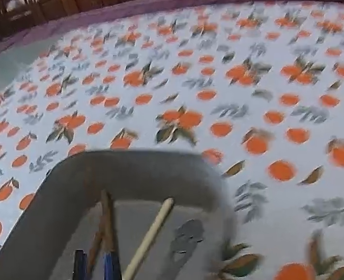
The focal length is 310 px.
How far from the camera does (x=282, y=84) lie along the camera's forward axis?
1.079 ft

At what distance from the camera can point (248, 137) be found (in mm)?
275

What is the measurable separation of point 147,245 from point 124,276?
0.03 metres

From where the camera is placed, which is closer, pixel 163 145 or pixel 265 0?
pixel 163 145

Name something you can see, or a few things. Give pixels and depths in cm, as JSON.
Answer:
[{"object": "metal utensil", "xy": [185, 249], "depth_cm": 20.1}]

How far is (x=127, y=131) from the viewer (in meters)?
0.32

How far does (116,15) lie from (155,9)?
180 millimetres

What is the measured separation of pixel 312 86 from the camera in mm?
315

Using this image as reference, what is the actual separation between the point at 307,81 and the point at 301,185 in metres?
0.15

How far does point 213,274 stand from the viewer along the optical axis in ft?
0.60

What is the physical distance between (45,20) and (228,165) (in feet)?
5.07

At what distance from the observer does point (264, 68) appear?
36.0 centimetres

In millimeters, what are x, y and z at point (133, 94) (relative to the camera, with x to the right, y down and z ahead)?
(-46, -56, 381)

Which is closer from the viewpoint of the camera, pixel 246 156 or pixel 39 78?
pixel 246 156

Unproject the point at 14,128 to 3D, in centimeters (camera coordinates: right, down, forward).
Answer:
(-21.8, -2.1, 40.0)

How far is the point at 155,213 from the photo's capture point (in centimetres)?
22.9

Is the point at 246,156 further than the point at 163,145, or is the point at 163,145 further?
the point at 163,145

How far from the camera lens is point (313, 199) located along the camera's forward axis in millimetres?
211
